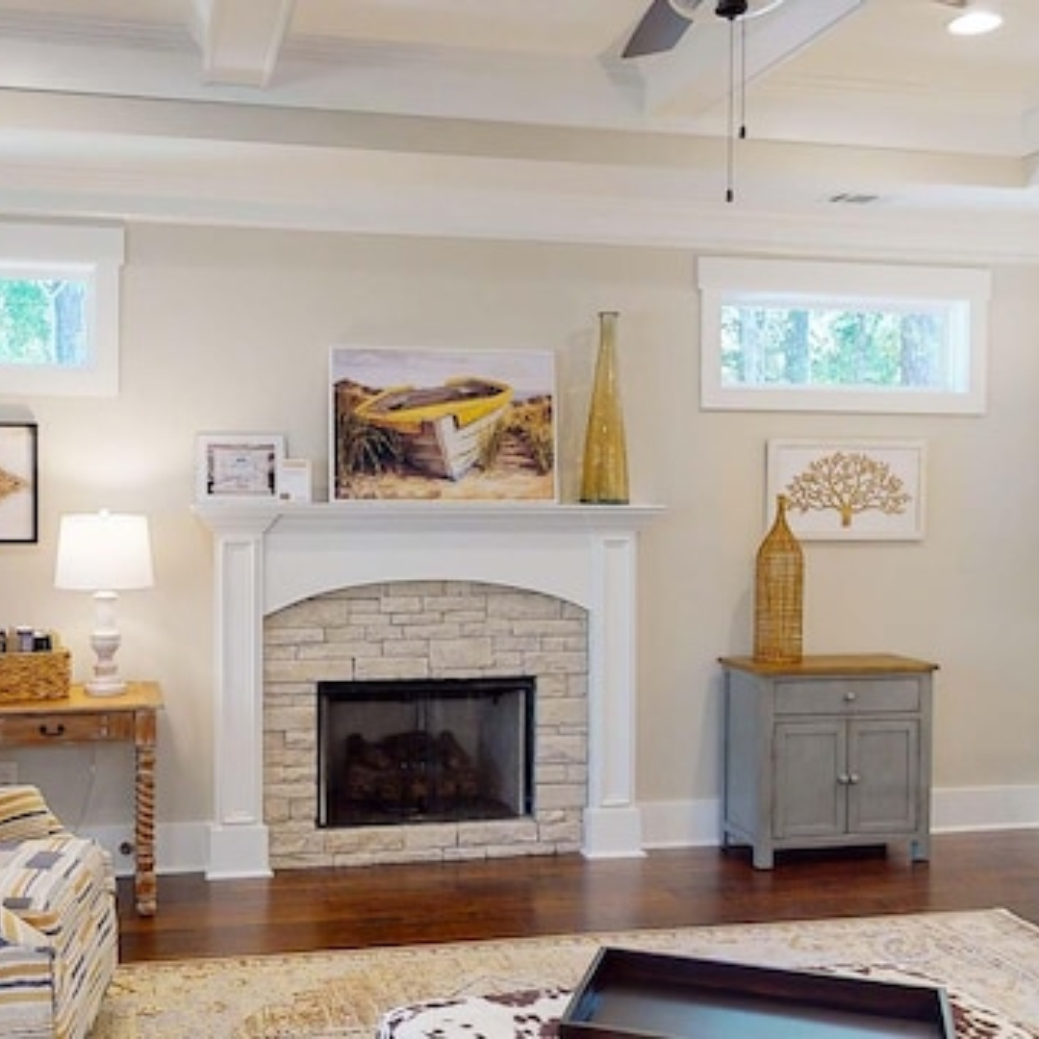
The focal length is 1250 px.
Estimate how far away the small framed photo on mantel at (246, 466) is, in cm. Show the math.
Edges: (196, 457), (286, 457)
Physical size ≈ 34.0 cm
Size in pixels = 286 - 196 = 90 px
Depth = focal length · physical size / size in pixels = 1250 · 34.0 / 90 = 472.2 cm
